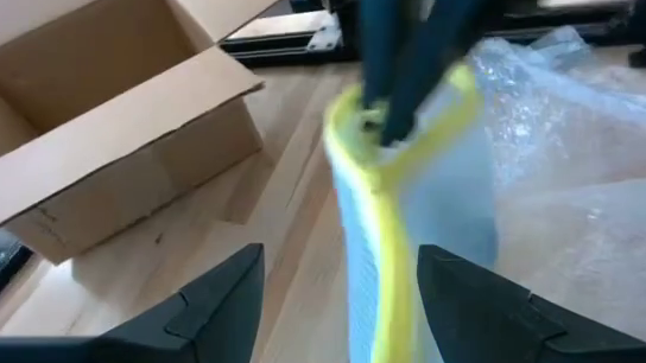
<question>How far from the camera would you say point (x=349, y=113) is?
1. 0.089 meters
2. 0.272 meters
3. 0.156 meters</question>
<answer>3.</answer>
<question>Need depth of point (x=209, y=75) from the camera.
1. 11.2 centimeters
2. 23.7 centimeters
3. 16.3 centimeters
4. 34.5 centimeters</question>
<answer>4.</answer>
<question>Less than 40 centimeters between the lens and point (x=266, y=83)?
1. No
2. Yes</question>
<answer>1.</answer>
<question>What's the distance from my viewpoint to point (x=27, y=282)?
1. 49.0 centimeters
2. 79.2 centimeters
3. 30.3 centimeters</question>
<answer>1.</answer>
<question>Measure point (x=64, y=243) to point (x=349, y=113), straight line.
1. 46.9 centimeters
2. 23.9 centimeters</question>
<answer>1.</answer>
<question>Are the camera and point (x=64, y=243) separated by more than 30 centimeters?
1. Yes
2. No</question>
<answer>1.</answer>
